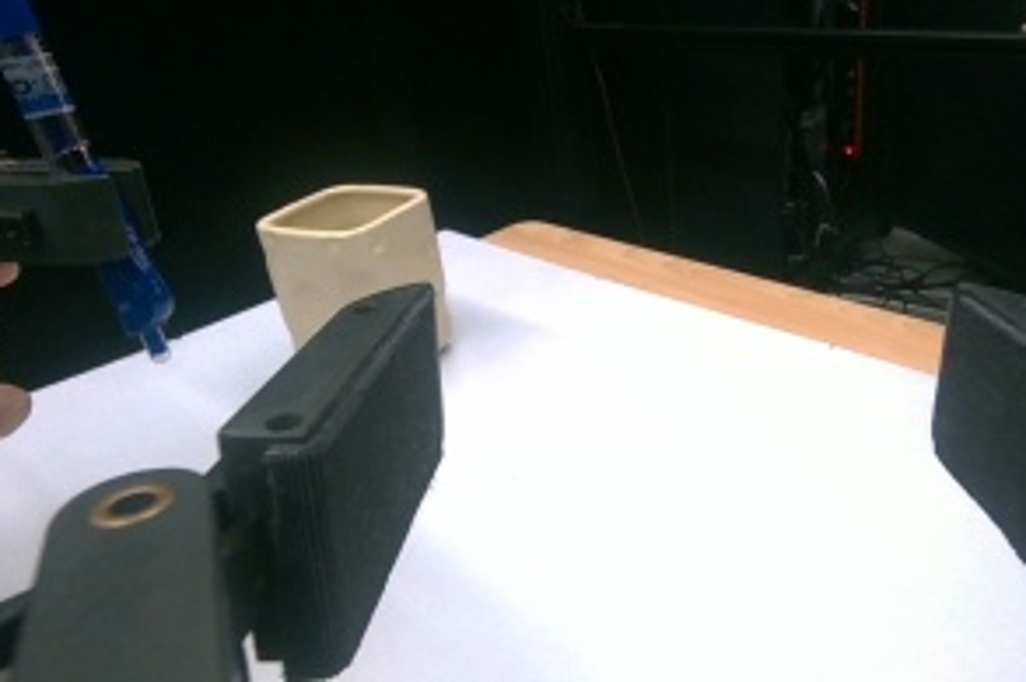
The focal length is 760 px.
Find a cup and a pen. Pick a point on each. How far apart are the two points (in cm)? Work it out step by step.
Cup: at (351, 271), depth ≈ 43.1 cm
Pen: at (43, 99), depth ≈ 20.0 cm
Difference across the image ≈ 4.2 cm
Depth difference = 43.1 − 20.0 = 23.1 cm
Straight-line distance = √(difference across the image² + depth difference²) = √(4.2² + 23.1²) = 23.5 cm
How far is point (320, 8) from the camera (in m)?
1.24
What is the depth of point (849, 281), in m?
2.11
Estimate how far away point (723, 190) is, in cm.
168.0
